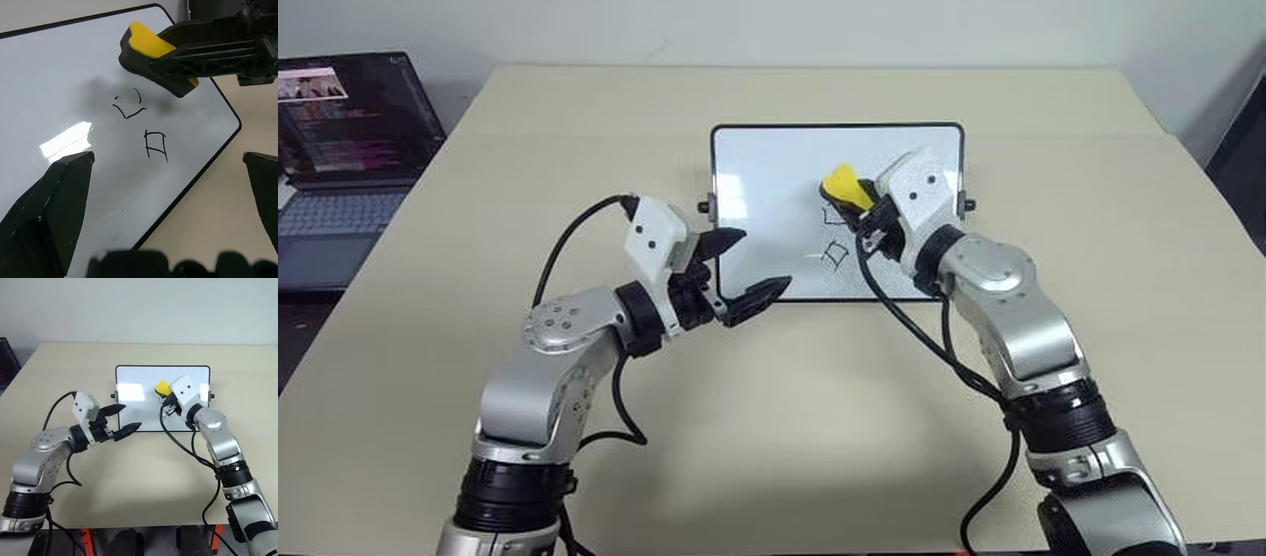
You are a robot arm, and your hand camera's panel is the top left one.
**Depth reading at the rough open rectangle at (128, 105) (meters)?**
It's 0.23 metres away.

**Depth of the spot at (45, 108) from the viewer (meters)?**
Depth: 0.19 metres.

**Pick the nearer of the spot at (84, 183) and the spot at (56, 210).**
The spot at (56, 210), it seems.

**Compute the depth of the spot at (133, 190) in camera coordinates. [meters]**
About 0.20 metres.

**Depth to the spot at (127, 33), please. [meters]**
The spot at (127, 33) sits about 0.17 metres away.

